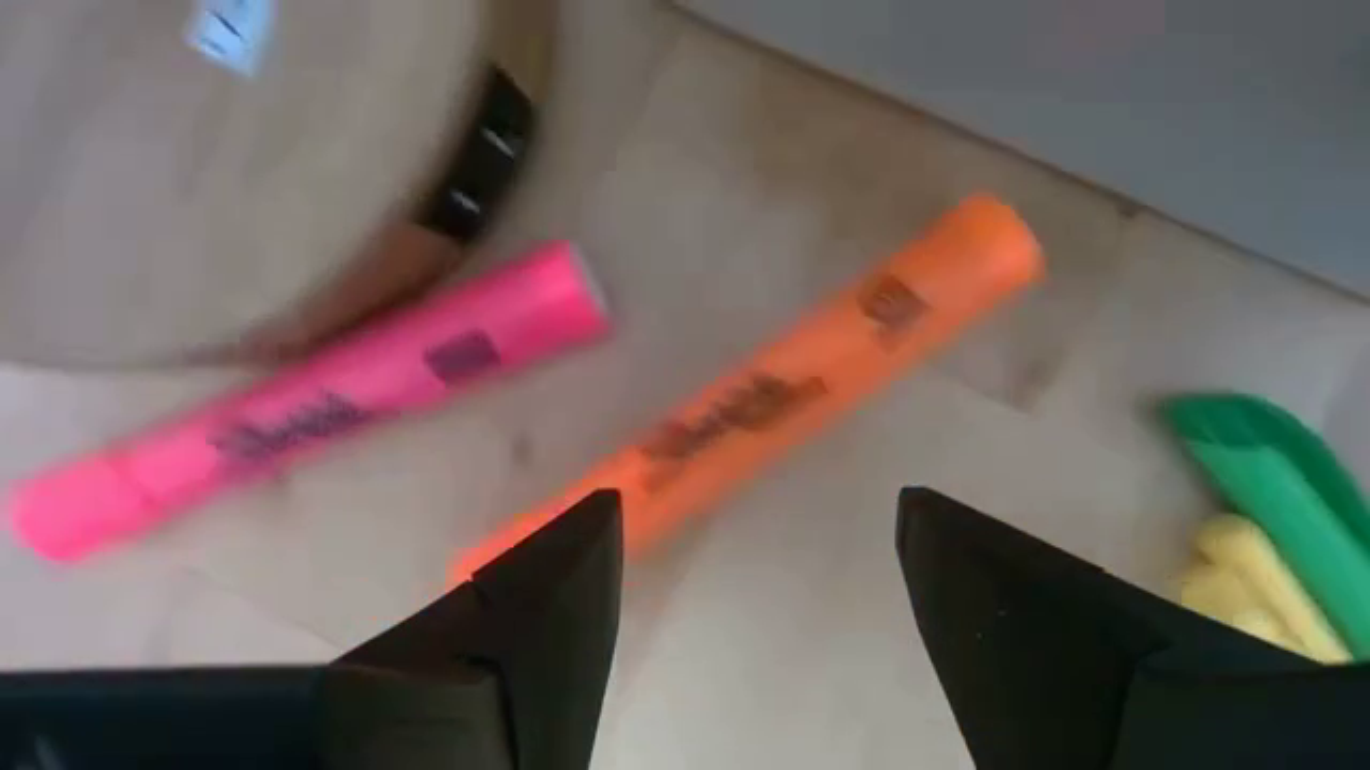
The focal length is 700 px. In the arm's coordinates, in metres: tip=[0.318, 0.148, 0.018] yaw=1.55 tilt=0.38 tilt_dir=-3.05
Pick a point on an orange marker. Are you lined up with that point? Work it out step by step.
Orange marker: at (750, 407)
Where the gripper would land: (749, 494)
Offset right in the image ≈ 0.001 m
Offset up in the image ≈ 0.017 m
Image right, in the arm's axes = (cos(yaw), sin(yaw)) = (cos(1.55), sin(1.55)) = (0.021, 1.000)
Image up, in the arm's axes = (-sin(yaw), cos(yaw)) = (-1.000, 0.021)
Move = offset right × image right + offset up × image up = 0.001 × (0.021, 1.000) + 0.017 × (-1.000, 0.021) = (-0.017, 0.001) m
New position = tip + move = (0.318, 0.148) + (-0.017, 0.001) = (0.301, 0.149) m
Length of the move = √((-0.017)² + 0.001²) = 0.017 m
Lined up (within 0.02 m)? 0.017 < 0.02, so yes
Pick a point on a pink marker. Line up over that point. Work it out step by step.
Pink marker: at (309, 428)
Where the gripper would land: (749, 494)
Offset right in the image ≈ -0.082 m
Offset up in the image ≈ 0.013 m
Image right, in the arm's axes = (cos(yaw), sin(yaw)) = (cos(1.55), sin(1.55)) = (0.021, 1.000)
Image up, in the arm's axes = (-sin(yaw), cos(yaw)) = (-1.000, 0.021)
Move = offset right × image right + offset up × image up = -0.082 × (0.021, 1.000) + 0.013 × (-1.000, 0.021) = (-0.015, -0.082) m
New position = tip + move = (0.318, 0.148) + (-0.015, -0.082) = (0.303, 0.066) m
Length of the move = √((-0.015)² + (-0.082)²) = 0.083 m
Lined up before moving (within 0.02 m)? 0.083 ≥ 0.02, so no
